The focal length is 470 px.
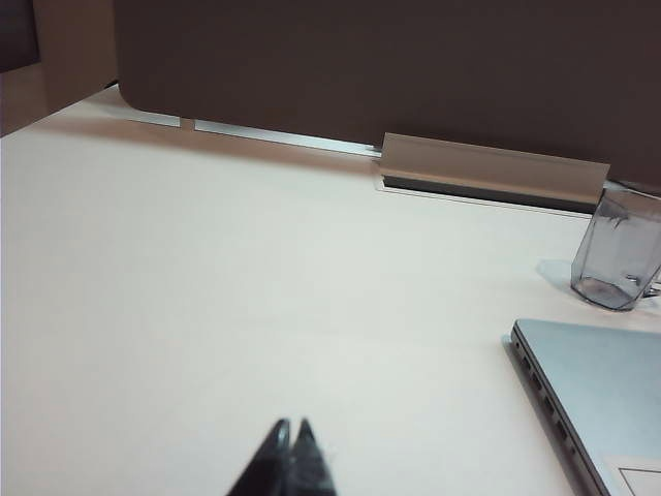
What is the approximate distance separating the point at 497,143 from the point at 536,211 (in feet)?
0.49

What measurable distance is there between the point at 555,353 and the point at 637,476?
103mm

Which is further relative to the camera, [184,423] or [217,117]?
[217,117]

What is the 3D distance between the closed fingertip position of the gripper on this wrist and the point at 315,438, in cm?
20.5

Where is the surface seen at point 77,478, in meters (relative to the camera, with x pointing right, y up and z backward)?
(-0.134, -0.118, -0.240)

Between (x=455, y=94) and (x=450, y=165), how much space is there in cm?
11.0

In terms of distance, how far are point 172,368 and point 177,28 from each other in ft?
1.82

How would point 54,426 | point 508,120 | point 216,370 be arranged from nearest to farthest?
point 54,426, point 216,370, point 508,120

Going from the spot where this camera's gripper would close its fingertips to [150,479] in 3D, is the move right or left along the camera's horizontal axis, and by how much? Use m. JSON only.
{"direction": "left", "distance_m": 0.089}

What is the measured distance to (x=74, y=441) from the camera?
25.9 centimetres

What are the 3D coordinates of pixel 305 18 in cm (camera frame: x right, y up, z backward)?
(-4.9, 33.2, -67.7)

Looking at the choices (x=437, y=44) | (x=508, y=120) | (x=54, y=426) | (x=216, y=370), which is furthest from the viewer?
(x=508, y=120)

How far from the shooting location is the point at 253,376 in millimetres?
320

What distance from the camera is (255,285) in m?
0.41

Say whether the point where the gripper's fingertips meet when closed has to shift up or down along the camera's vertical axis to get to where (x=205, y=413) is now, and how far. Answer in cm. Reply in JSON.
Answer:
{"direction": "down", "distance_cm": 6.3}

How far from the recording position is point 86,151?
2.052ft

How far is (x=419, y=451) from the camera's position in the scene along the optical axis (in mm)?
287

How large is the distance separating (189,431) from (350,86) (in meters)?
0.59

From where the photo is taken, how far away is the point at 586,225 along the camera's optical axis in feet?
2.19

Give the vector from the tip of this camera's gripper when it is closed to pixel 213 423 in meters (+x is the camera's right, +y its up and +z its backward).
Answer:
(-0.066, -0.067, -0.188)

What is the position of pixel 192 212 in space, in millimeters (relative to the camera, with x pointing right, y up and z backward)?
(-162, 41, -520)

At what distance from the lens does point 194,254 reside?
445mm

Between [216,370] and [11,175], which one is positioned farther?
[11,175]

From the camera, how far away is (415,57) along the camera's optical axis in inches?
27.75

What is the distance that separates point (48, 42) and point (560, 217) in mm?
2453

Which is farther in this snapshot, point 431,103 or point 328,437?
point 431,103

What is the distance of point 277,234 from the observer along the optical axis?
0.51 metres
